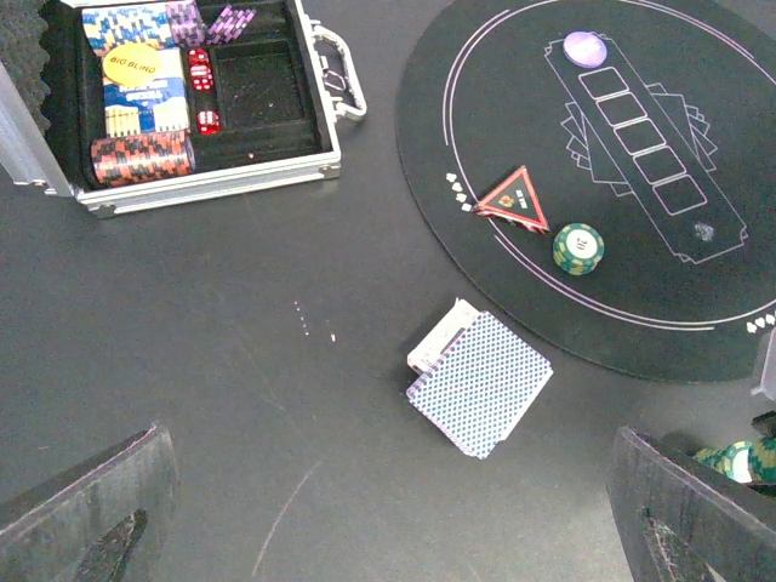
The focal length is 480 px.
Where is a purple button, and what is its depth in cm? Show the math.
Pixel: (583, 47)
Edge pixels: (569, 33), (600, 64)
Apparent span = √((600 - 569)² + (64 - 33)²) = 44 px
Real span ≈ 4.9 cm
Depth = focal length · real span / apparent span = 480 · 4.9 / 44 = 53.5 cm
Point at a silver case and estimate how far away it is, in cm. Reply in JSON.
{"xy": [30, 164], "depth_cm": 31.5}
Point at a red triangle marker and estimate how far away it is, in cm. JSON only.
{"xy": [513, 200], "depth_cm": 41.8}
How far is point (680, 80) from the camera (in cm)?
50.1
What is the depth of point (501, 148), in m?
0.45
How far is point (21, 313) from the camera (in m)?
0.36
